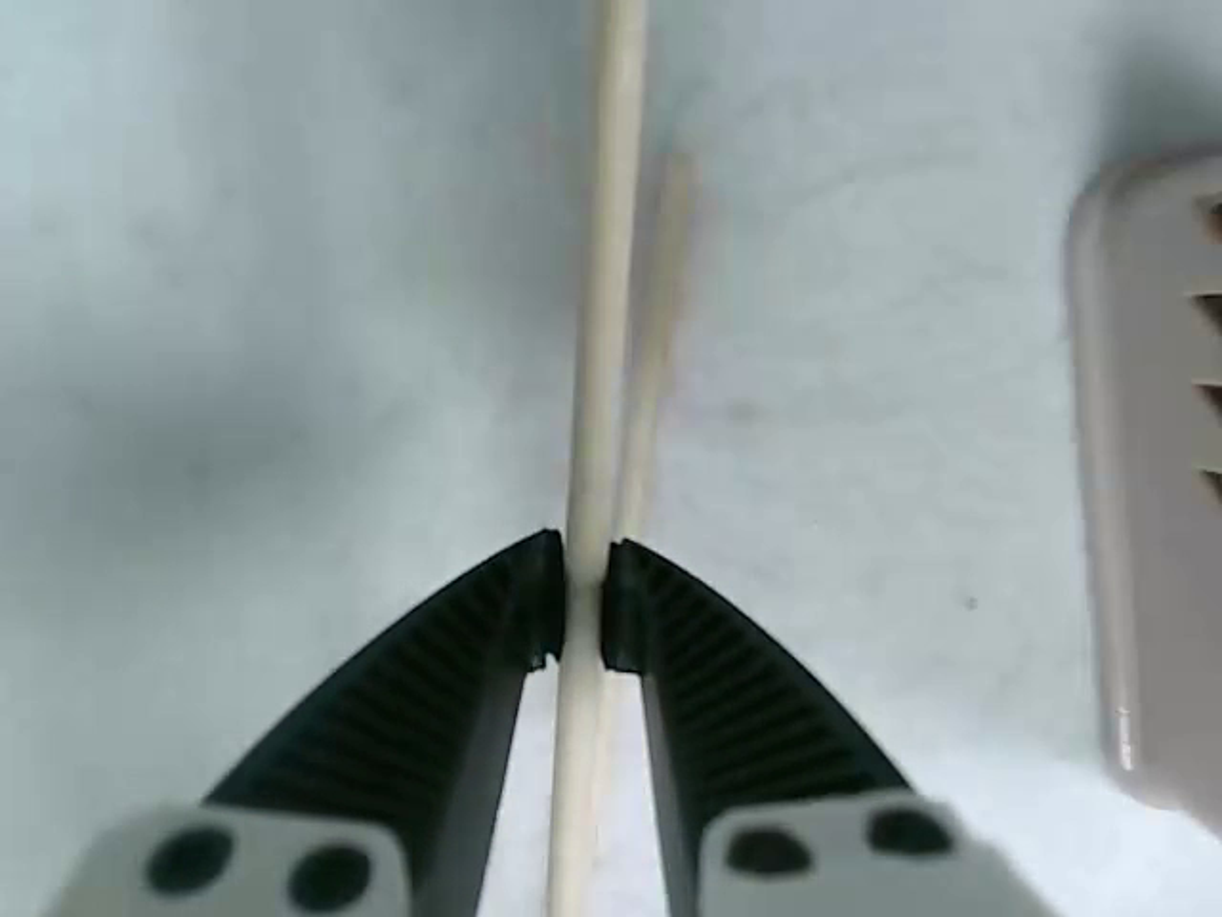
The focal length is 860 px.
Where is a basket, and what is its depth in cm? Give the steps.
Position in the image: (1156, 480)
Edges: (1144, 161), (1144, 801)
Span in the image = 801 - 161 = 640 px
True span ≈ 14.0 cm
Depth = focal length * true span / span in the image = 860 * 14.0 / 640 = 18.8 cm
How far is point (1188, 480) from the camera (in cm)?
16.4
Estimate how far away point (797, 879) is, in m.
0.073
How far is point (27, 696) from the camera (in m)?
0.163
